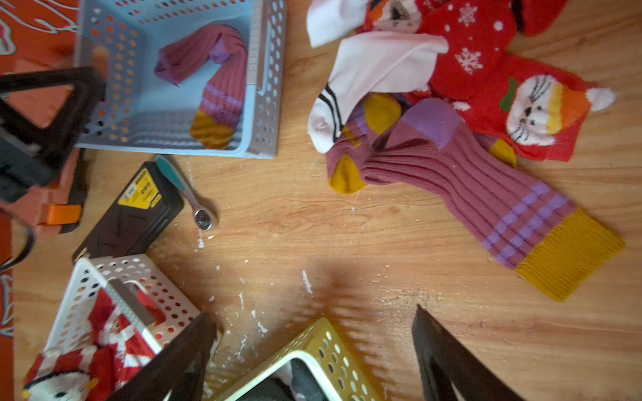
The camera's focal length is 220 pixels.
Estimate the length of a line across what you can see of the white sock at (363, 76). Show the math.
Actual span ≈ 12.9 cm
Endpoints: (311, 111), (428, 35)
Span in pixels = sqrt((428 - 311)^2 + (111 - 35)^2) = 140 px
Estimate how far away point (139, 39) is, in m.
0.38
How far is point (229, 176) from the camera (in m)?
0.33
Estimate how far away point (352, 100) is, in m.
0.20
